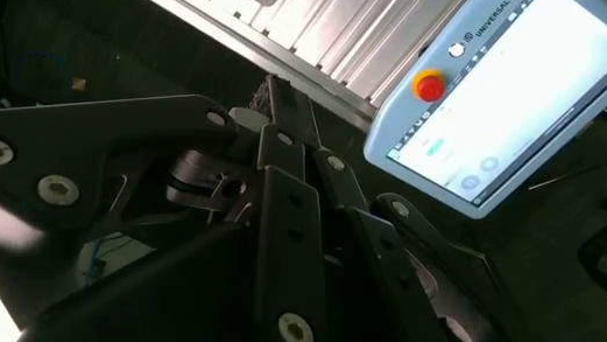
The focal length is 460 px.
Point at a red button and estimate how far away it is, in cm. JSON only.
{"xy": [430, 86], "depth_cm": 51.9}
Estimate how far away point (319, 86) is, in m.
0.591
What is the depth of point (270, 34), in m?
0.557
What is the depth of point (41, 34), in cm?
144.7
